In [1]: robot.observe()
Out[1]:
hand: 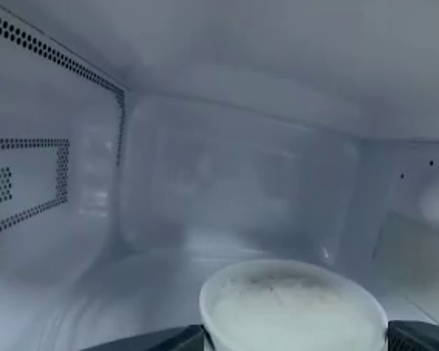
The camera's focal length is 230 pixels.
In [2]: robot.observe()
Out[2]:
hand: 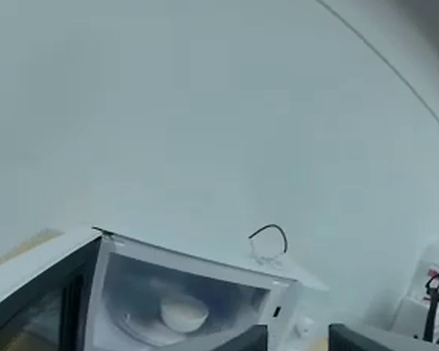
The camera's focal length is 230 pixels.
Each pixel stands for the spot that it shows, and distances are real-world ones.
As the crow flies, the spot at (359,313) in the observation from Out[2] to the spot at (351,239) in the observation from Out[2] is 51.2 centimeters.
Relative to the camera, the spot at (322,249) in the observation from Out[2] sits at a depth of 99.3 centimeters.
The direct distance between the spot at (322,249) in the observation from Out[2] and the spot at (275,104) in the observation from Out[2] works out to 70.0 centimeters.
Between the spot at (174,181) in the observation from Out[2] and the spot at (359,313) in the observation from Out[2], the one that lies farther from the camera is the spot at (359,313) in the observation from Out[2].
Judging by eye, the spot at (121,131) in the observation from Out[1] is 25.6 centimeters from the camera.
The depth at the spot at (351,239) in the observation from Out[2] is 102.3 centimeters.
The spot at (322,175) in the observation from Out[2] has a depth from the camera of 98.1 centimeters.
